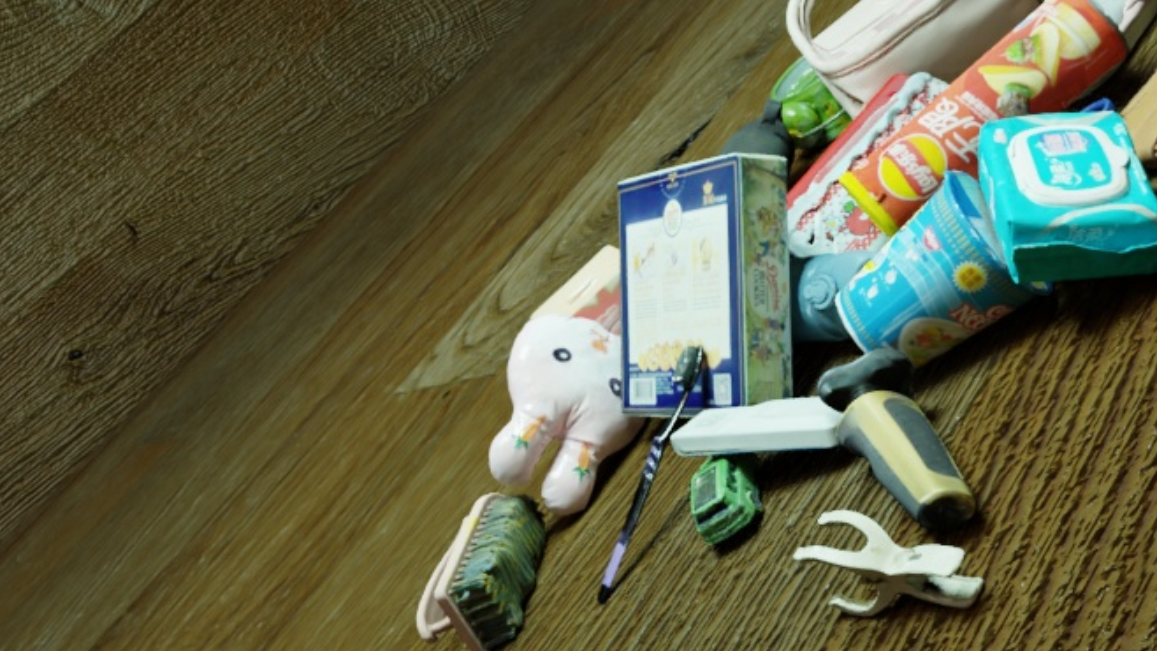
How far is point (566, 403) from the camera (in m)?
1.210
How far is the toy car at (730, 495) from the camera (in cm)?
104.8
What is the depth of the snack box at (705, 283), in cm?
117.1
